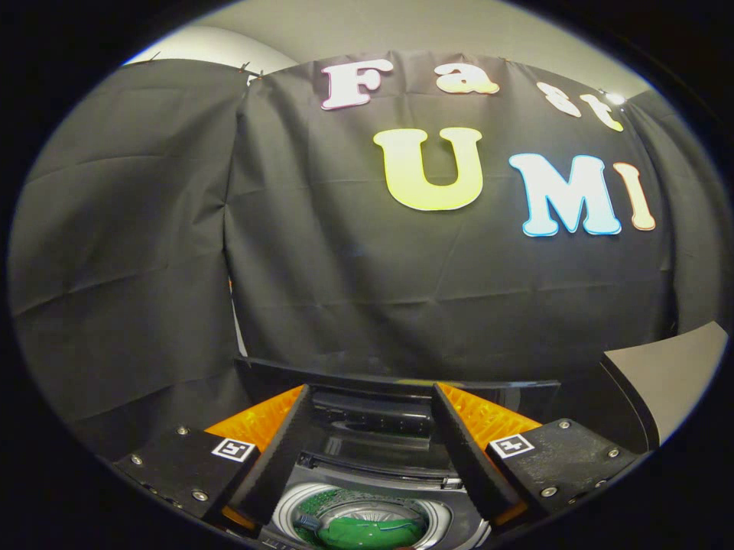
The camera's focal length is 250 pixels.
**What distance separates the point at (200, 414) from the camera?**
~46.6 centimeters

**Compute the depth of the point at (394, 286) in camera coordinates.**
~65.9 centimeters

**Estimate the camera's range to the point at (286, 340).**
~66.6 centimeters

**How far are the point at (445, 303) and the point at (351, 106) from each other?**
~79.8 centimeters

